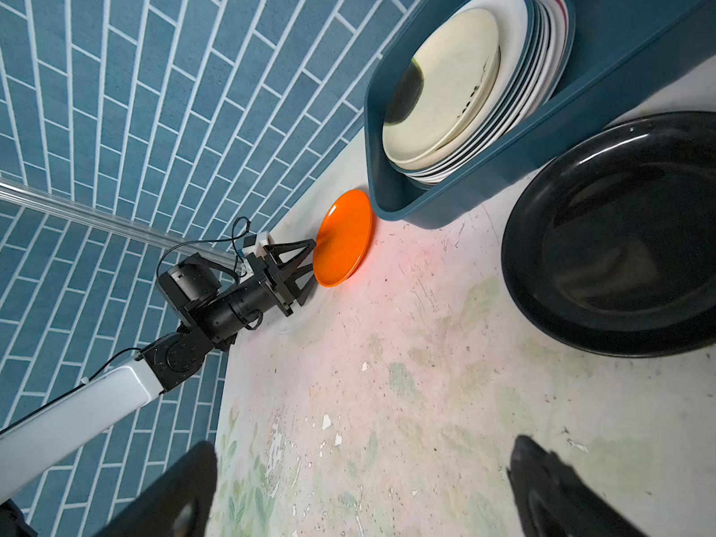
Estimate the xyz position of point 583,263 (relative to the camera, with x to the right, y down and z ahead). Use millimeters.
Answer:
(162, -3, 218)

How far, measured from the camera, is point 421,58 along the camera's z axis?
0.37 metres

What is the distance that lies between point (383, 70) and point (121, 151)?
56.3cm

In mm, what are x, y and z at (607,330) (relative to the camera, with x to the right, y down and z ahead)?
(154, 36, 186)

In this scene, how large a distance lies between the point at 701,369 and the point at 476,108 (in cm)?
23.6

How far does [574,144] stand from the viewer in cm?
24.4

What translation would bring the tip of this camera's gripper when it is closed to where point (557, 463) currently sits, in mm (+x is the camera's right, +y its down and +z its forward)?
(137, 70, 109)

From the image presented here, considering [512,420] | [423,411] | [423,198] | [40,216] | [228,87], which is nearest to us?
[512,420]

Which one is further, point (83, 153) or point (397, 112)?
point (83, 153)

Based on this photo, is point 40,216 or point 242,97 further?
point 40,216

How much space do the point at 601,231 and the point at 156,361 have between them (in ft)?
1.54

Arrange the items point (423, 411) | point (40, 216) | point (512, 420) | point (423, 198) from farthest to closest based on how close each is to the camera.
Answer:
point (40, 216), point (423, 411), point (423, 198), point (512, 420)

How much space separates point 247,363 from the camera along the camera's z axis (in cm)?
69.1

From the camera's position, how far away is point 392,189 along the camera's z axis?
0.36 m

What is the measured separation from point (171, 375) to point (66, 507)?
49.5cm

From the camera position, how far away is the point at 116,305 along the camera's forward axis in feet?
2.45

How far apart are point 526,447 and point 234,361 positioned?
791mm

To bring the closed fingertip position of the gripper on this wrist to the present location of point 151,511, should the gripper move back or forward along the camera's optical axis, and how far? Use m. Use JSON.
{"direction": "back", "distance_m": 0.028}

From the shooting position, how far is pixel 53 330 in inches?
25.90

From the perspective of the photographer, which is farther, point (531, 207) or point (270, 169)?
point (270, 169)

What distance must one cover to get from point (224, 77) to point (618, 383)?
24.35 inches

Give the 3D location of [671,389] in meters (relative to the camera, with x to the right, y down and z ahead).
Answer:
(0.181, 0.065, 0.172)

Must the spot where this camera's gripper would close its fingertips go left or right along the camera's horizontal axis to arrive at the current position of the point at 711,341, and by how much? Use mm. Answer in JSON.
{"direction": "right", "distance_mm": 183}

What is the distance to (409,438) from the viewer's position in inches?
11.75

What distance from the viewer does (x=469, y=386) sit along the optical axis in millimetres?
265

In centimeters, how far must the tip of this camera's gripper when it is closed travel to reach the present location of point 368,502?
28.8

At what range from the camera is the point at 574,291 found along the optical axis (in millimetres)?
216
